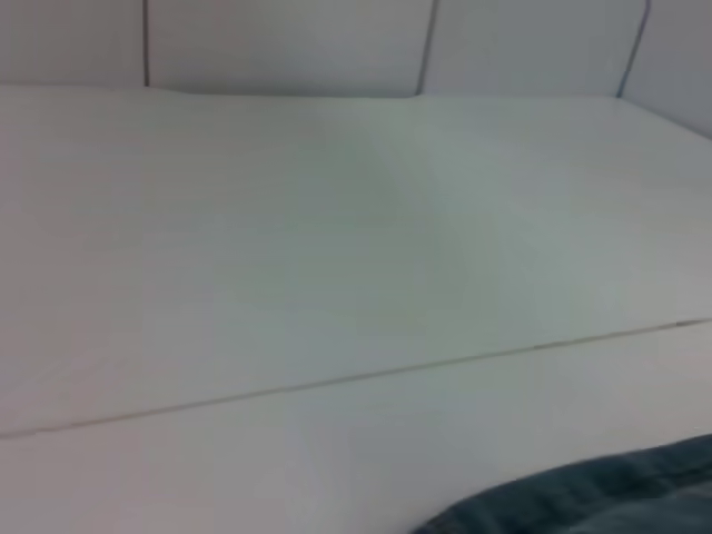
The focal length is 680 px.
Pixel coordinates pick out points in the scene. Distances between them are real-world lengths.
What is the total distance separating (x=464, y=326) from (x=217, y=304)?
0.576 ft

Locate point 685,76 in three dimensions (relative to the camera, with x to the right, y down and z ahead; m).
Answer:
(0.535, -0.308, 1.086)

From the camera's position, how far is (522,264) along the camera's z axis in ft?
1.916

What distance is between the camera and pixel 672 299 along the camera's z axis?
1.861 ft

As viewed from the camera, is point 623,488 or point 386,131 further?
point 386,131

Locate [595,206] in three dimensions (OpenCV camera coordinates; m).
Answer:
(0.263, -0.068, 0.725)

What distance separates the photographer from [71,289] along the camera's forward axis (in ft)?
1.512

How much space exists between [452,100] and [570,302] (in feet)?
1.838

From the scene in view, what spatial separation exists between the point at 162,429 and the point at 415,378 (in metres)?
0.156

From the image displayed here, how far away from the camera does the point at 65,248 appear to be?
50.6 cm

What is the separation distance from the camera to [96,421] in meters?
0.360

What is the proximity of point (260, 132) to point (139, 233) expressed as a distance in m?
0.284

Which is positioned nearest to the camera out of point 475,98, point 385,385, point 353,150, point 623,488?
point 623,488

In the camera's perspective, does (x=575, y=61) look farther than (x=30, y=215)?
Yes

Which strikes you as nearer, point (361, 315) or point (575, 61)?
point (361, 315)

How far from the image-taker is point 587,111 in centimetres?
106.6

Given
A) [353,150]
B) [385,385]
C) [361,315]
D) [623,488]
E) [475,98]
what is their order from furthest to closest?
[475,98] → [353,150] → [361,315] → [385,385] → [623,488]

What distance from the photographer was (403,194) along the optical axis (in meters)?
0.684

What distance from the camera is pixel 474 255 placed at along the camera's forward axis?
1.924 ft

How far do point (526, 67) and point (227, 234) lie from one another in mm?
702

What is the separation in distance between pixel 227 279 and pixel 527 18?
2.456 feet

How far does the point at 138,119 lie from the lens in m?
0.765

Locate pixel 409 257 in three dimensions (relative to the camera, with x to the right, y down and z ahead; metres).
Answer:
(0.051, -0.011, 0.566)
